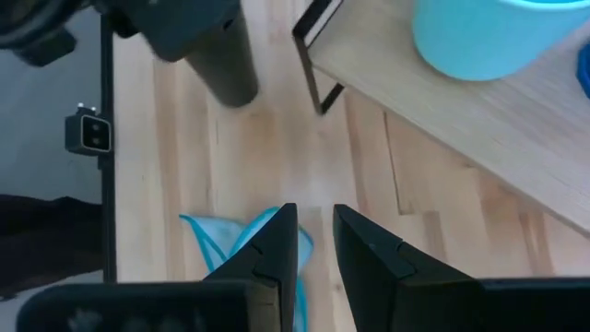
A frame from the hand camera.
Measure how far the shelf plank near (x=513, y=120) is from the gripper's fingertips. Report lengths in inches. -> The gap is 7 in.
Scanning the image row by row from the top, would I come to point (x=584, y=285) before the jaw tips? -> No.
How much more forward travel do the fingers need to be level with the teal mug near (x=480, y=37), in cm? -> I'd say 7 cm.
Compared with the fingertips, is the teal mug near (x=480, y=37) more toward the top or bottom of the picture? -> The teal mug near (x=480, y=37) is nearer the top of the picture than the fingertips.
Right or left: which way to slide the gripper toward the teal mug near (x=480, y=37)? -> From what I can see, right.
